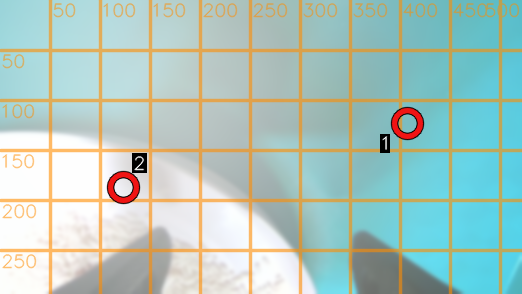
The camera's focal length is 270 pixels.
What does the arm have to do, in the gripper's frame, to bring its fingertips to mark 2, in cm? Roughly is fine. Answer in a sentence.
Mark 2 is 5 centimeters left, 1 centimeter up and 1 centimeter forward.
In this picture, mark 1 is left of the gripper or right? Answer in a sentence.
It's right for mark 1.
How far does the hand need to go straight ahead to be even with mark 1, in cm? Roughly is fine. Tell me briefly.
Roughly 2 centimeters ahead of the tips.
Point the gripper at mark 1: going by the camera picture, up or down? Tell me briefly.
Needs to go up.
